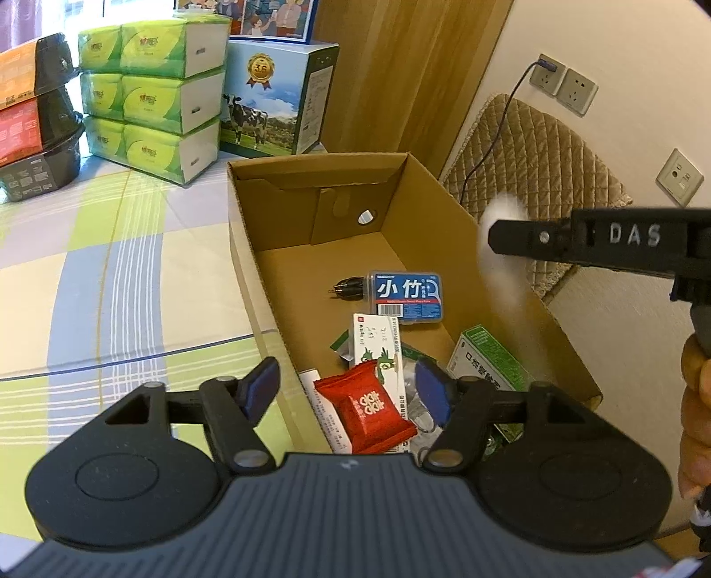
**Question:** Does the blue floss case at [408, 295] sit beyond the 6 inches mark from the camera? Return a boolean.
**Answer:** True

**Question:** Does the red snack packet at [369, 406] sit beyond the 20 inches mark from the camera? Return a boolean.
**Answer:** False

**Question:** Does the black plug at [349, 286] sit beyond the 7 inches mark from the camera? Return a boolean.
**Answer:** True

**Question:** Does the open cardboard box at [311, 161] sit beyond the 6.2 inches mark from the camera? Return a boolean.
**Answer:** True

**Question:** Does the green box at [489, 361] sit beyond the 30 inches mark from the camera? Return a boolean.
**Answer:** False

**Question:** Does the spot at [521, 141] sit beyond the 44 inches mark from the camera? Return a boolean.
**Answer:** False

